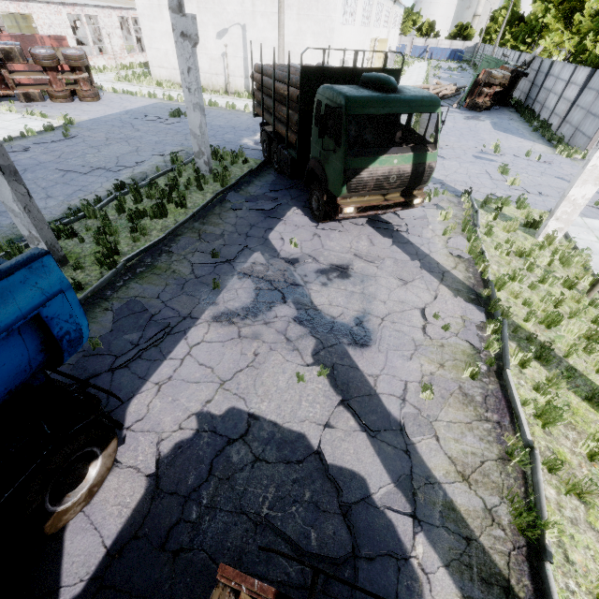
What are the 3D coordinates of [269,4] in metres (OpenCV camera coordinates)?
(-2.15, -20.87, 21.17)

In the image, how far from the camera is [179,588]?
346 centimetres

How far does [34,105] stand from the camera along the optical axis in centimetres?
1930

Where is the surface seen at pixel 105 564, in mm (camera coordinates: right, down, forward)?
(-2313, 3160, 3566)

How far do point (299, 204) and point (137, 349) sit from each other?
746cm

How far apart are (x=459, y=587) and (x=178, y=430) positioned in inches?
167

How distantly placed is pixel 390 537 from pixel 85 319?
179 inches

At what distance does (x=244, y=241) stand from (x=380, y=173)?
13.6 ft

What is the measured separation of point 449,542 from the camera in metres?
3.91

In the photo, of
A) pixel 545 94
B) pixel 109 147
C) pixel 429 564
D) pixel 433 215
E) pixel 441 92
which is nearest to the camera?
pixel 429 564

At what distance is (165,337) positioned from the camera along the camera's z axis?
611 cm

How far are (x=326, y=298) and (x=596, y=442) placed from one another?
528 centimetres

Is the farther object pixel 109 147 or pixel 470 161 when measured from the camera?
pixel 470 161

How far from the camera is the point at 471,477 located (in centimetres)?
449

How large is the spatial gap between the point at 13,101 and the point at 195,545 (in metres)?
27.8

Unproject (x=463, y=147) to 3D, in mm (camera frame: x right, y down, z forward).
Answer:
(9675, -8958, 17641)

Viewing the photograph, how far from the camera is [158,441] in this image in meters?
4.62

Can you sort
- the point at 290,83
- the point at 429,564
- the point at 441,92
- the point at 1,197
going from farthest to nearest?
the point at 441,92 > the point at 290,83 > the point at 1,197 > the point at 429,564

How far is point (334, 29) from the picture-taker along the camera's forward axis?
68.5 feet

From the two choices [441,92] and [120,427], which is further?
[441,92]

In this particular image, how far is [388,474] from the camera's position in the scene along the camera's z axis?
14.6ft

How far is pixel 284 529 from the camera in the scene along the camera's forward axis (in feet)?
12.7

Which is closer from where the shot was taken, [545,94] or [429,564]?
[429,564]
